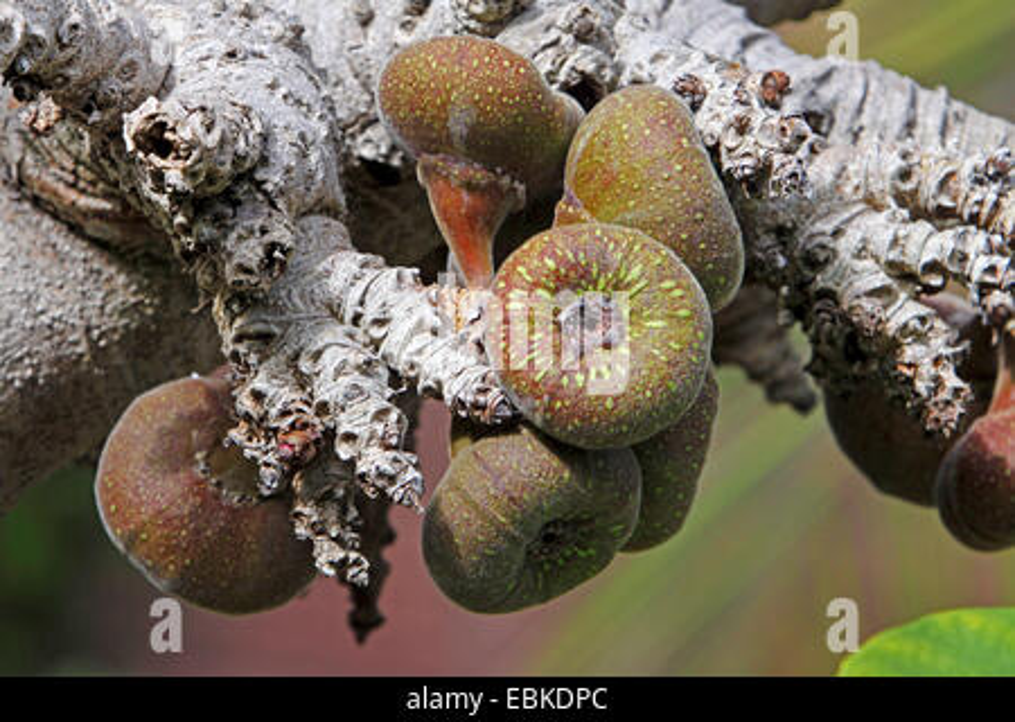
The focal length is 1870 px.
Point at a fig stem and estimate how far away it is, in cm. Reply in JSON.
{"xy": [470, 210], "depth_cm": 35.5}
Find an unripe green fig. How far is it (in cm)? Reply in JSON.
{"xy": [477, 136], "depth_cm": 35.0}
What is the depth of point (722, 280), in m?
0.344
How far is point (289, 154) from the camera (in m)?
0.352
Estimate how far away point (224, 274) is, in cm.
33.8
